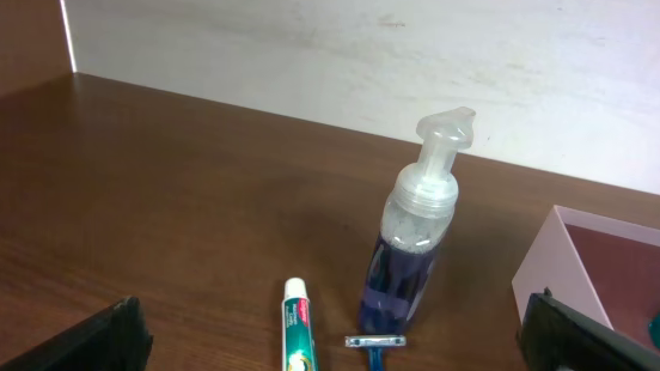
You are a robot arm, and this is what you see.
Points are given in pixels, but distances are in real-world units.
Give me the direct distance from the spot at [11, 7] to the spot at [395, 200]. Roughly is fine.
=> Around 63 cm.
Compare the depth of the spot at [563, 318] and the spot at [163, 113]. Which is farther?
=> The spot at [163, 113], by depth.
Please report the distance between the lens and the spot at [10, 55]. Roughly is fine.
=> 56 cm or so.
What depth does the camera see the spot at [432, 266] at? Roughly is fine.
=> About 27 cm.
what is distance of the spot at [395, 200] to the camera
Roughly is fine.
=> Close to 25 cm.
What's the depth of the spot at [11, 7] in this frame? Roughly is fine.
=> I'd say 54 cm.
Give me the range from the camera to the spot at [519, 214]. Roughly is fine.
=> Its depth is about 49 cm.
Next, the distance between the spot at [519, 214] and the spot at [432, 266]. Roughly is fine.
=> The distance is about 28 cm.
